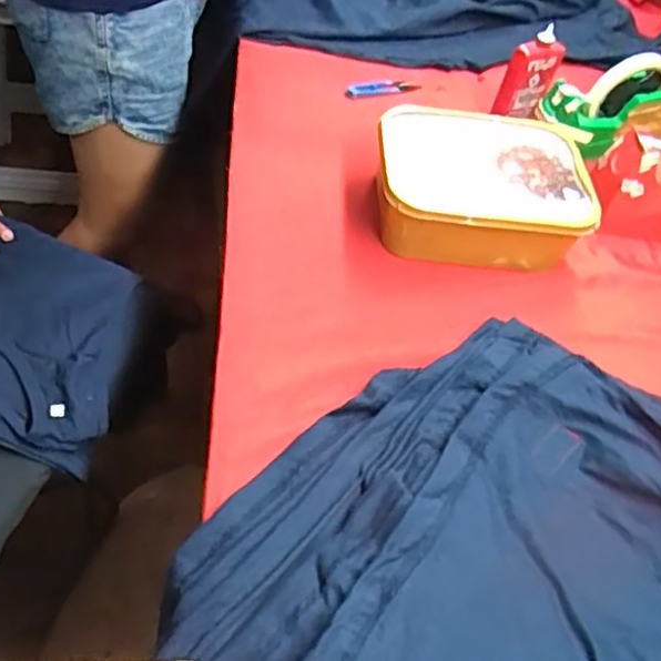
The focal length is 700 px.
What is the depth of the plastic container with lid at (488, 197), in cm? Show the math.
Edges: (376, 182), (602, 208)
True size ~ 22.8 cm
Apparent size = sqrt((602 - 376)**2 + (208 - 182)**2) = 227 px
Depth = focal length * true size / apparent size = 700 * 22.8 / 227 = 70.3 cm
